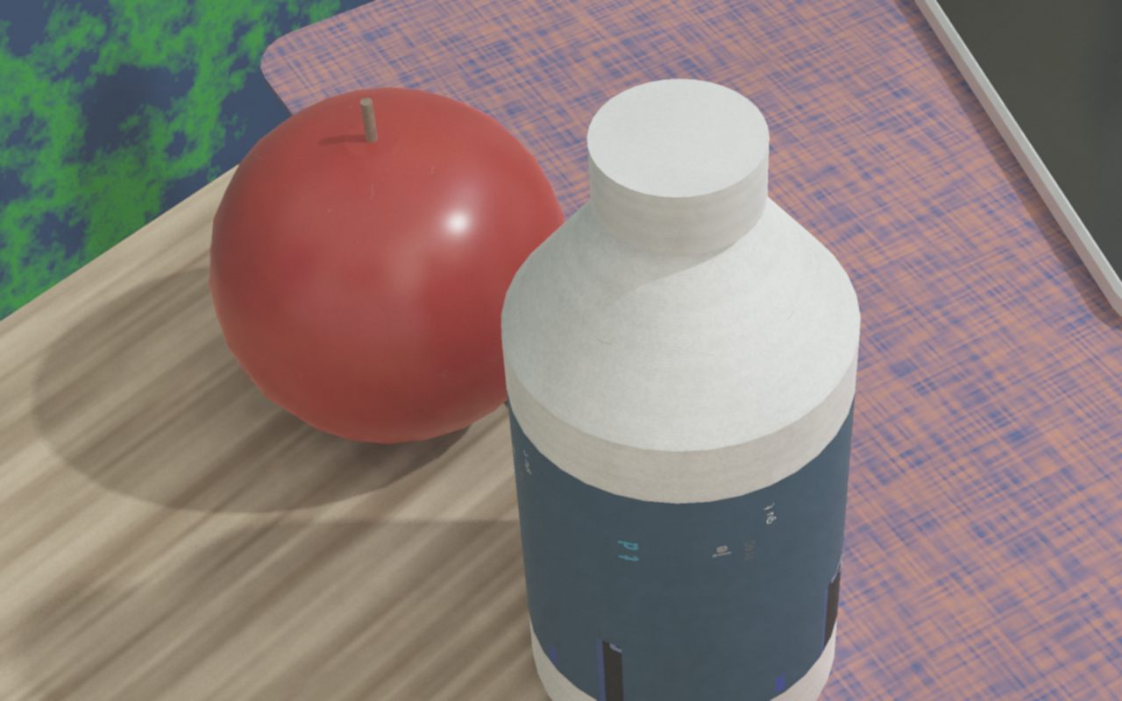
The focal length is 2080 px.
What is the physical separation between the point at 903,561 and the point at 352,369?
12.7 cm

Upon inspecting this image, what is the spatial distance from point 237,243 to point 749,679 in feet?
0.47

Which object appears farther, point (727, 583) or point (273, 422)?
point (273, 422)

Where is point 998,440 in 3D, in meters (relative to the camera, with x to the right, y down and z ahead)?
(0.100, 0.021, 0.477)

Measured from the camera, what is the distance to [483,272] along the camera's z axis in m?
0.44

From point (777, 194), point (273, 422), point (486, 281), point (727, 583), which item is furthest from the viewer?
point (777, 194)

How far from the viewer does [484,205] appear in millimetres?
441

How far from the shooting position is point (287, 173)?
0.44m

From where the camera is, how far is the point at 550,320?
0.36m

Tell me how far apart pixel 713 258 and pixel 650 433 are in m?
0.03

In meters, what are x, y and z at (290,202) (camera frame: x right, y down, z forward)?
(-0.057, -0.031, 0.440)

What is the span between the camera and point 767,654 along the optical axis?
0.40 metres

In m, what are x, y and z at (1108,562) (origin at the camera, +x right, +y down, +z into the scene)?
(0.119, 0.046, 0.451)

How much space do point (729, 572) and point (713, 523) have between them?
15 mm

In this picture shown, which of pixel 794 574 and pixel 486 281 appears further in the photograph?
pixel 486 281

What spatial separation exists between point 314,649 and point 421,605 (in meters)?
0.03

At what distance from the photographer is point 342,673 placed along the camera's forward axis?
44.3 cm

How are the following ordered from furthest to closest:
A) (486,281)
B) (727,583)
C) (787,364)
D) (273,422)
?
(273,422) > (486,281) > (727,583) > (787,364)

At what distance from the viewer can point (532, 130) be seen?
0.56 meters

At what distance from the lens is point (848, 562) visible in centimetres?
45.4

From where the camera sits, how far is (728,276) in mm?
348

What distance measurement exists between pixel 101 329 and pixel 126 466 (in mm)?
48

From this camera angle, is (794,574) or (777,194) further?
(777,194)
